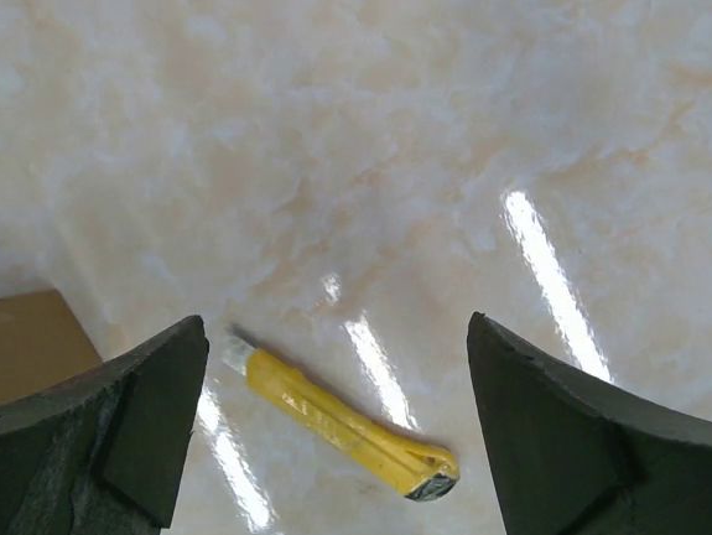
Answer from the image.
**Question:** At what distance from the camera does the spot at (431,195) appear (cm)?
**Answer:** Its depth is about 25.7 cm.

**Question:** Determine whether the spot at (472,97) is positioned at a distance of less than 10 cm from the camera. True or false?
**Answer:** false

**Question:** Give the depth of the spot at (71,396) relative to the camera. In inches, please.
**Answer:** Depth: 3.3 in.

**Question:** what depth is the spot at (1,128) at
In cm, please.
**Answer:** The depth is 28.8 cm.

